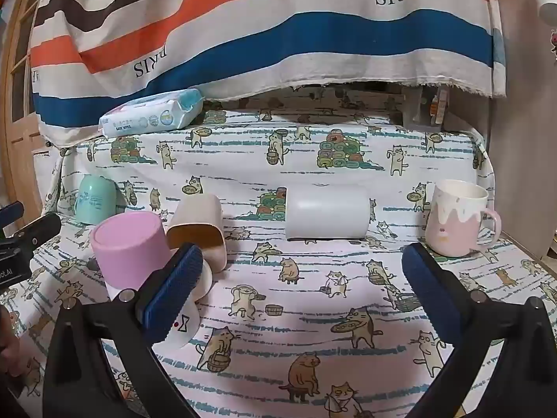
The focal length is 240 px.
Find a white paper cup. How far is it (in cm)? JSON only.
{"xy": [317, 211], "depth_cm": 30.2}
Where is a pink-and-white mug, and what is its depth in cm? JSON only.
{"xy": [458, 203], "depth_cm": 25.1}
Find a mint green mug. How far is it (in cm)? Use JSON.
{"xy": [99, 199], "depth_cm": 31.6}
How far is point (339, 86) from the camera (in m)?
0.498
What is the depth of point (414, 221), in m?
0.390
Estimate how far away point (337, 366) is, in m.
0.139
